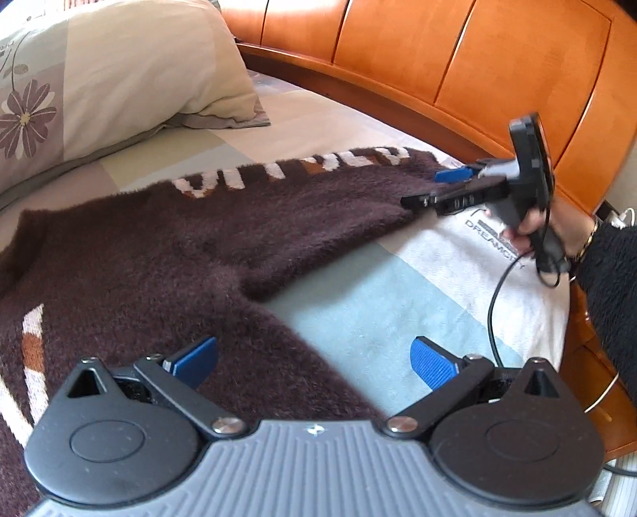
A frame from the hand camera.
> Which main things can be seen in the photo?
Bed, pillow, brown sweater, wooden headboard, two grippers, person's hand, cables
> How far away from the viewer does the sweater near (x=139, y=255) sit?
approximately 21.9 cm
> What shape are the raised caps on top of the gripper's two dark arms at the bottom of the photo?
Round, like discs
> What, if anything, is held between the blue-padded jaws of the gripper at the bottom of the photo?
Nothing is held between its jaws, which are open.
